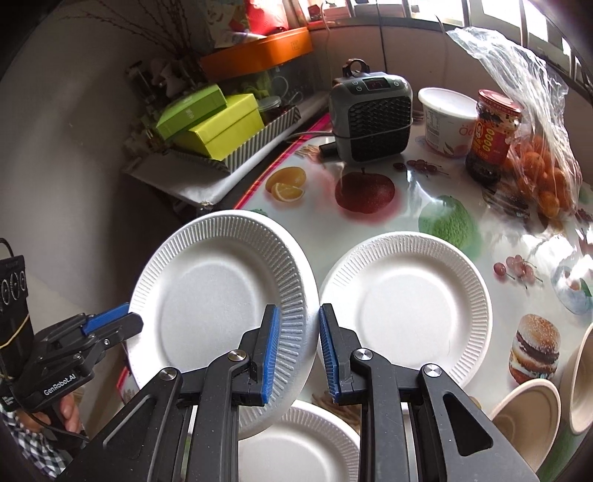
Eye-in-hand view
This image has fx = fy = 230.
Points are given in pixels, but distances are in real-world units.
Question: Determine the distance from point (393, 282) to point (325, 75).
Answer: about 0.596 m

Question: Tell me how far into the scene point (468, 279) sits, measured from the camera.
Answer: about 0.178 m

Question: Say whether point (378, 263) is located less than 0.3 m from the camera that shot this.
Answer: yes

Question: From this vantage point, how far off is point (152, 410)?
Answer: about 0.051 m

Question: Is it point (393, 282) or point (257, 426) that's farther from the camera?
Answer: point (393, 282)

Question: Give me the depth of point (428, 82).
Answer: about 0.354 m

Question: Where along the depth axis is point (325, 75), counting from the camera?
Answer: about 0.495 m

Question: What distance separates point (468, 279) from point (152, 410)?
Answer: about 0.255 m

